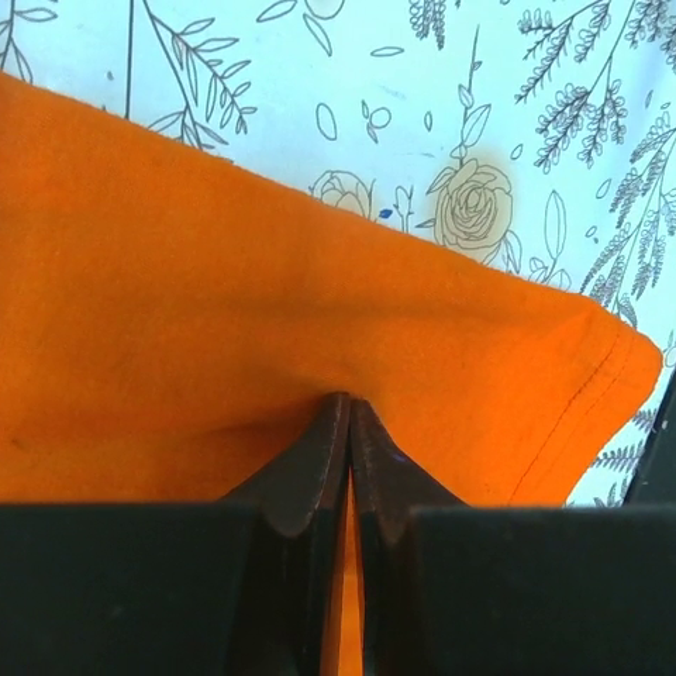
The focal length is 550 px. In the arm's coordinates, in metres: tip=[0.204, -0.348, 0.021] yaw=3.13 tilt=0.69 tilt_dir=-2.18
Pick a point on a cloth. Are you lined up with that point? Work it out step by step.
Cloth: at (141, 313)
Spot straight below the gripper: (341, 403)
Gap right in the image ≈ -0.049 m
Gap up in the image ≈ 0.032 m
Image right, in the arm's axes = (cos(yaw), sin(yaw)) = (cos(3.13), sin(3.13)) = (-1.000, 0.012)
Image up, in the arm's axes = (-sin(yaw), cos(yaw)) = (-0.012, -1.000)
Move = gap right × image right + gap up × image up = -0.049 × (-1.000, 0.012) + 0.032 × (-0.012, -1.000) = (0.049, -0.033) m
Target = tip + move = (0.204, -0.348) + (0.049, -0.033) = (0.253, -0.381) m
Length of the move = √(0.049² + (-0.033)²) = 0.059 m
Lined up (within 0.02 m)? 0.059 ≥ 0.02, so no
